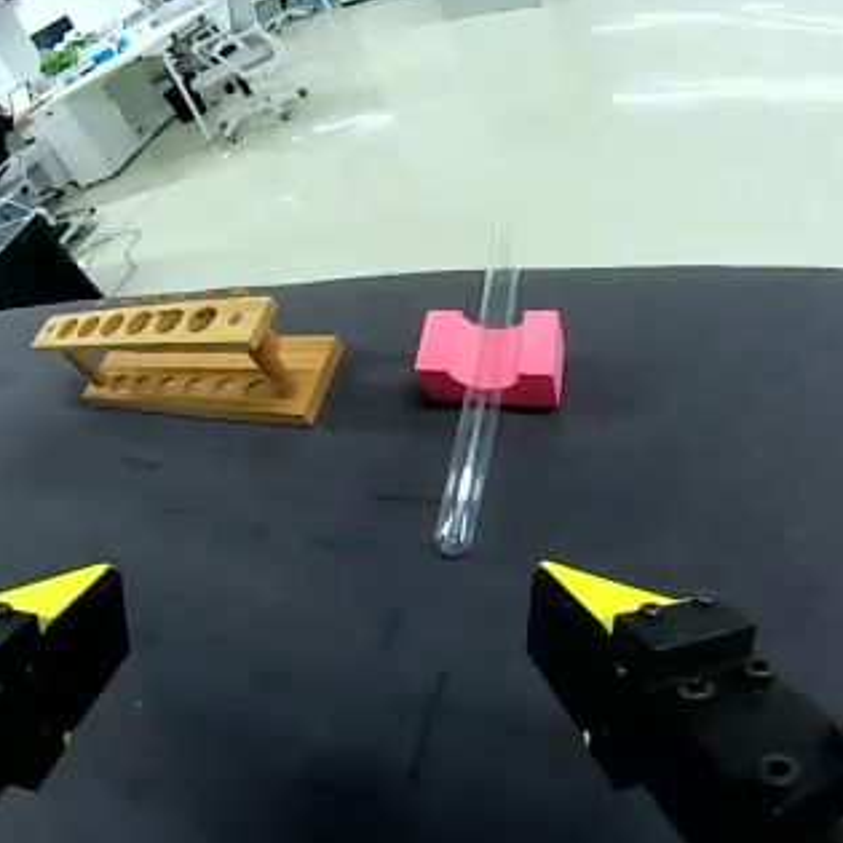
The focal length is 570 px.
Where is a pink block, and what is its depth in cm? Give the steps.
Pixel: (523, 354)
Opposite edges: (416, 359), (563, 359)
Size in pixels = 563 - 416 = 147 px
True size ≈ 8.3 cm
Distance from the camera = focal length * true size / size in pixels = 570 * 8.3 / 147 = 32.2 cm
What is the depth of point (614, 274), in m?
0.352
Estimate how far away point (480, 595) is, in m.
0.257
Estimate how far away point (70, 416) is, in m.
0.485
